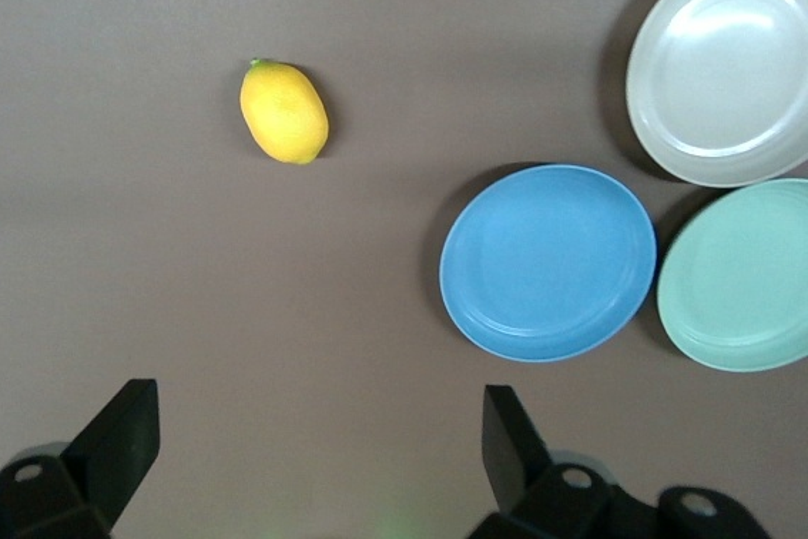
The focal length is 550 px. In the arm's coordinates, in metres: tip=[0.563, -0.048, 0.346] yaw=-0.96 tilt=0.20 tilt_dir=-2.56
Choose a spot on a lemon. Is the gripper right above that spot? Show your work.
Lemon: pixel (284, 111)
Spot straight below the gripper: (346, 163)
Error right in the picture ≈ -0.045 m
Error up in the picture ≈ 0.054 m
Picture right, in the arm's axes = (cos(yaw), sin(yaw)) = (cos(-0.96), sin(-0.96)) = (0.574, -0.819)
Picture up, in the arm's axes = (-sin(yaw), cos(yaw)) = (0.819, 0.574)
Move = error right × picture right + error up × picture up = -0.045 × (0.574, -0.819) + 0.054 × (0.819, 0.574) = (0.018, 0.068) m
Goal = tip + move = (0.563, -0.048) + (0.018, 0.068) = (0.581, 0.020) m
Length of the move = √(0.018² + 0.068²) = 0.070 m
Lined up (within 0.02 m)? 0.070 ≥ 0.02, so no
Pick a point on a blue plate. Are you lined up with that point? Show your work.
Blue plate: pixel (549, 254)
Spot straight below the gripper: (346, 163)
Error right in the picture ≈ 0.191 m
Error up in the picture ≈ -0.092 m
Picture right, in the arm's axes = (cos(yaw), sin(yaw)) = (cos(-0.96), sin(-0.96)) = (0.574, -0.819)
Picture up, in the arm's axes = (-sin(yaw), cos(yaw)) = (0.819, 0.574)
Move = error right × picture right + error up × picture up = 0.191 × (0.574, -0.819) + (-0.092) × (0.819, 0.574) = (0.034, -0.209) m
Goal = tip + move = (0.563, -0.048) + (0.034, -0.209) = (0.597, -0.257) m
Length of the move = √(0.034² + (-0.209)²) = 0.212 m
Lined up (within 0.02 m)? 0.212 ≥ 0.02, so no
